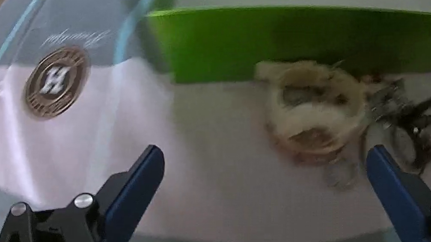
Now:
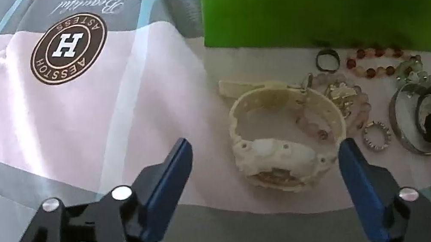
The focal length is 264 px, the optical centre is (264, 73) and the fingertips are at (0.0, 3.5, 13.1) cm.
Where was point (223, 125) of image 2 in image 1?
[188, 162]
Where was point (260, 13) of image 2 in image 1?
[226, 49]
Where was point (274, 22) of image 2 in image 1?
[241, 56]
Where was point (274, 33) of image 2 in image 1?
[242, 67]
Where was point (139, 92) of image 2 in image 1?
[114, 128]
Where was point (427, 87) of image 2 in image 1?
[406, 114]
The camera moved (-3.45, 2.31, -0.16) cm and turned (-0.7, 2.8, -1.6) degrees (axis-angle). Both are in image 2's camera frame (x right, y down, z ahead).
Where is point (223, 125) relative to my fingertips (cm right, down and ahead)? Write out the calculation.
Match in image 1: (188, 162)
Lens distortion: too large to triangulate
Estimated depth ~ 16.1 cm
Right of the camera = (x - centre x) * depth / focal length = (223 - 264) * 16.1 / 264 = -2.5 cm
Down from the camera = (y - centre y) * depth / focal length = (125 - 73) * 16.1 / 264 = 3.2 cm
Offset = (right, down, depth) - fingertips = (-2.5, 3.2, 16.1) - (0.0, 3.5, 13.1) = (-2.5, -0.3, 3.0) cm
Between the fingers? no
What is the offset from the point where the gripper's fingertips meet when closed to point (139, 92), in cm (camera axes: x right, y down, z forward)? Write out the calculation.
Match in image 1: (114, 128)
Lens distortion: too large to triangulate
Estimated depth ~ 16.7 cm
Right of the camera ~ -8.7 cm
Down from the camera ~ 1.3 cm
Offset = (right, down, depth) - fingertips = (-8.7, 1.3, 16.7) - (0.0, 3.5, 13.1) = (-8.7, -2.2, 3.6) cm
Between the fingers? no
